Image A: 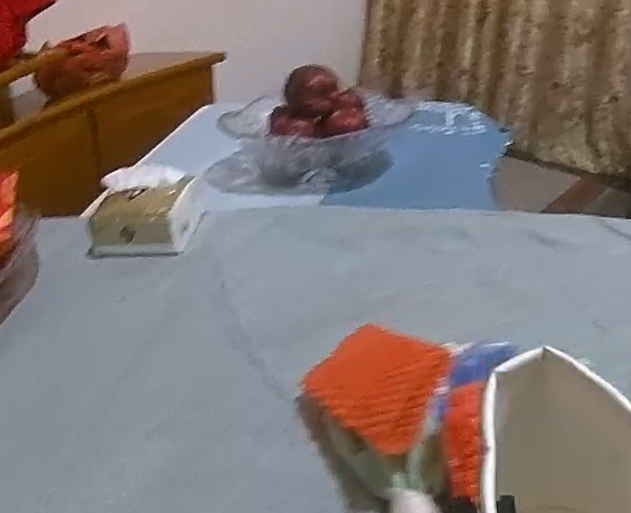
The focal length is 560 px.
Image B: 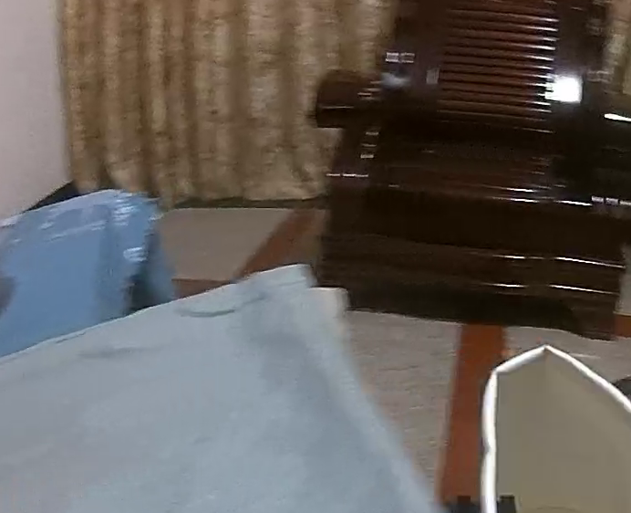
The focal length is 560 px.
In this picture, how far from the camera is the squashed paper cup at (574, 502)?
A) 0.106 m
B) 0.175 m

A

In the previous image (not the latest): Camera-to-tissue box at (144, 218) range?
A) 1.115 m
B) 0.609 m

B

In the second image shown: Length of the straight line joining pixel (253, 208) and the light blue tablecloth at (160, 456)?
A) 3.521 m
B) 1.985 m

B

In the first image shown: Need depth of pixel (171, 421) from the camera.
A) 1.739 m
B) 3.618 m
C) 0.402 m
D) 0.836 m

C

